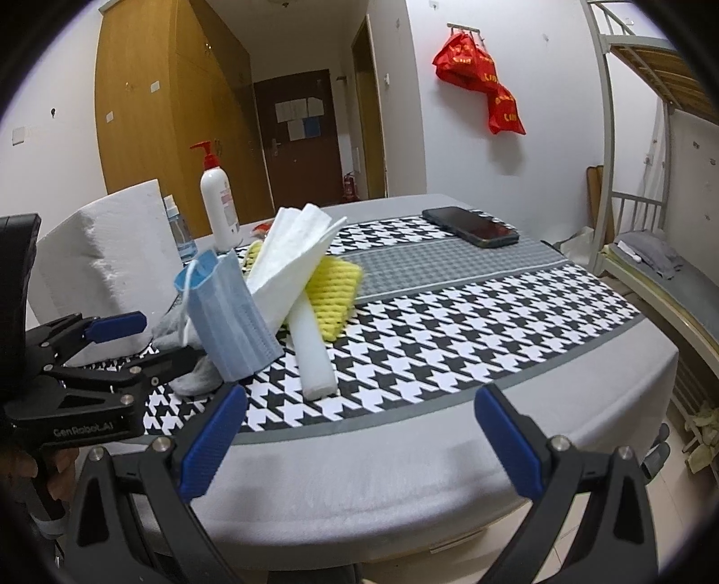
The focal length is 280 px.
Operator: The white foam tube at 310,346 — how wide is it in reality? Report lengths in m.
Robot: 0.022 metres
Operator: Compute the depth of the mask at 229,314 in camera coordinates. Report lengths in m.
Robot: 0.151 metres
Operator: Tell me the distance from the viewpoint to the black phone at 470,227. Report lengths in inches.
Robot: 14.2 inches
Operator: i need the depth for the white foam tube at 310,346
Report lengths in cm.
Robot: 18.9 centimetres
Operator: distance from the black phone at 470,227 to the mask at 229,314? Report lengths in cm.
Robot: 33.7 centimetres
